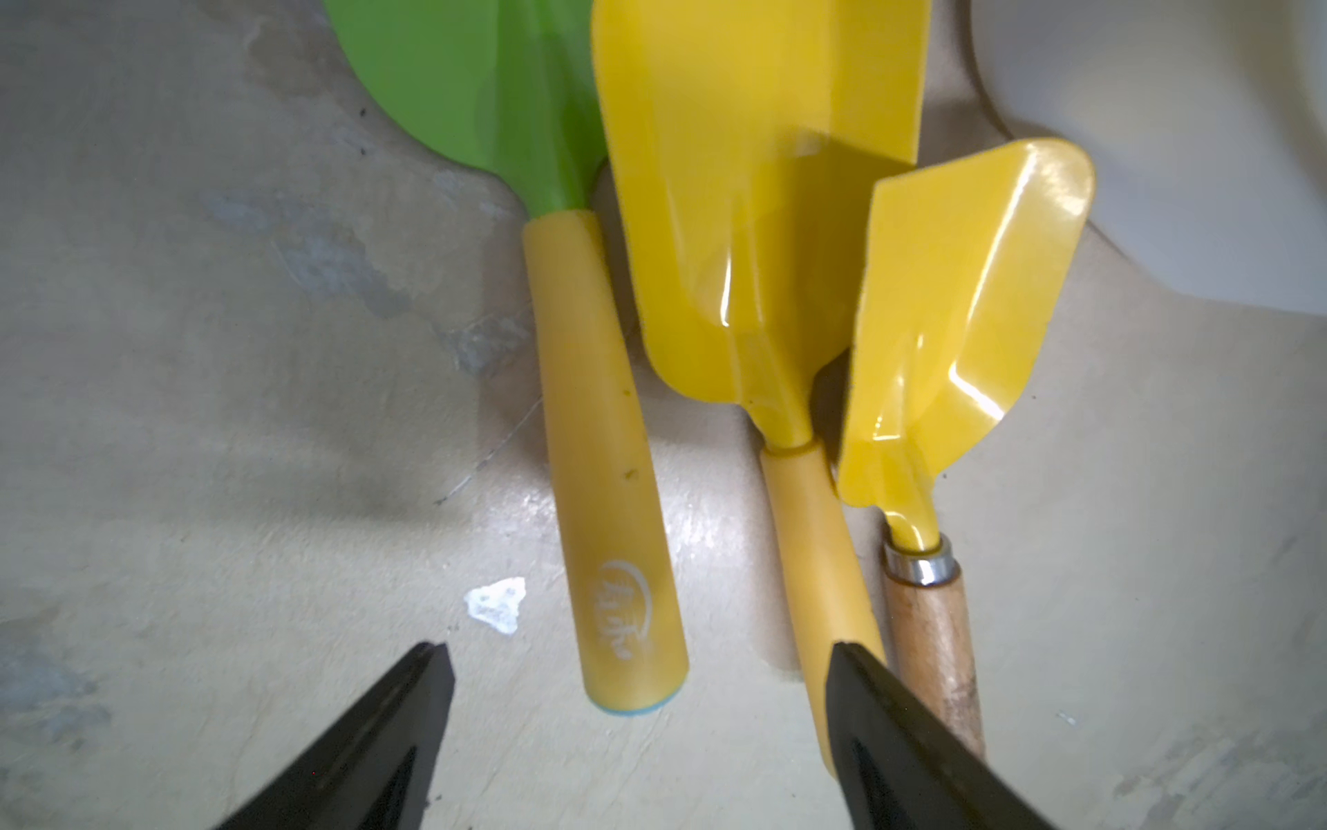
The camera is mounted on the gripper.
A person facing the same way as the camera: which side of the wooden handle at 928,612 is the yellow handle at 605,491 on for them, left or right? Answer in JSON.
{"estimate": "left"}
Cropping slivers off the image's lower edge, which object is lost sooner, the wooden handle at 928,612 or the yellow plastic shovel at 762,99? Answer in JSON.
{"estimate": "the wooden handle"}
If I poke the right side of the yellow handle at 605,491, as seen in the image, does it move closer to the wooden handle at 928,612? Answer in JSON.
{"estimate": "no"}
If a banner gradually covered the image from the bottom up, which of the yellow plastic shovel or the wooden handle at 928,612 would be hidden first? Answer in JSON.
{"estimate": "the wooden handle"}
